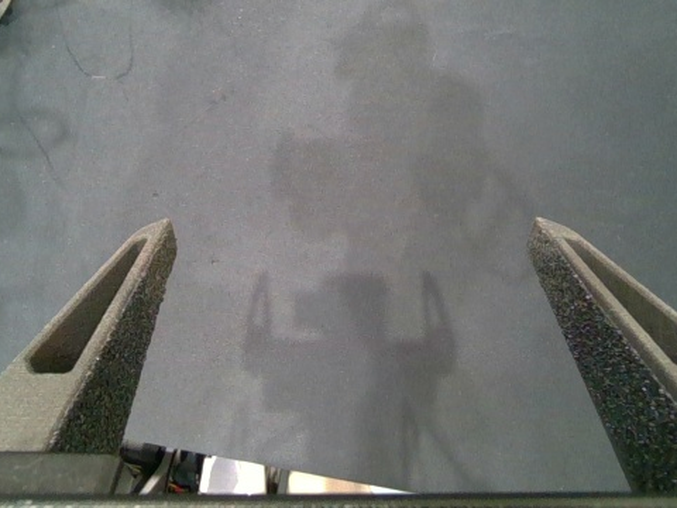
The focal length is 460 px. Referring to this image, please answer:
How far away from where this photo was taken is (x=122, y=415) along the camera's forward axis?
8.9 centimetres

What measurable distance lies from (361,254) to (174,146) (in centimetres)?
14.0

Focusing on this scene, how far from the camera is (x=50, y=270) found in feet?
0.942

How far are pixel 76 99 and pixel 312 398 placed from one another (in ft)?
0.815

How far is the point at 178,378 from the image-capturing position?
0.285m

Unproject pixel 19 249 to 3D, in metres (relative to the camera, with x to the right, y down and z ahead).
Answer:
(-0.211, -0.003, 0.287)

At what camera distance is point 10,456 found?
6.0 cm

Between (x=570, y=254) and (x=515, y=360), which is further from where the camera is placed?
(x=515, y=360)

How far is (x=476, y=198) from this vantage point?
0.292m

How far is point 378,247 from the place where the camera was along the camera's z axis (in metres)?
0.290

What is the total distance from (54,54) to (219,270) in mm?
183

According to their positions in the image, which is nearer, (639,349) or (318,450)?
(639,349)

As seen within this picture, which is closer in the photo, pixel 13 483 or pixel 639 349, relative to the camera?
pixel 13 483

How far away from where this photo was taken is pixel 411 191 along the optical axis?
29.2cm

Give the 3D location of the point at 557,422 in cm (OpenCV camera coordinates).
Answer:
(13.3, 10.3, 28.7)

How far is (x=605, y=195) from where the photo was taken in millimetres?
293

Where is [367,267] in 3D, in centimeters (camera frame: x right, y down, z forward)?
(1.8, 0.8, 29.0)

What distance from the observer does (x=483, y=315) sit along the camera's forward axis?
11.38 inches

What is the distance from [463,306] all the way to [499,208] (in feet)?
0.216

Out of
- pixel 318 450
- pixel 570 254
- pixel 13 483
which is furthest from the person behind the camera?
pixel 318 450

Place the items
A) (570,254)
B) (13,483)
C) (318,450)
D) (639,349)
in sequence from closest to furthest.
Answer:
(13,483), (639,349), (570,254), (318,450)

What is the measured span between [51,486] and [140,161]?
266mm

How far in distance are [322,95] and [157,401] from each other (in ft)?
0.730
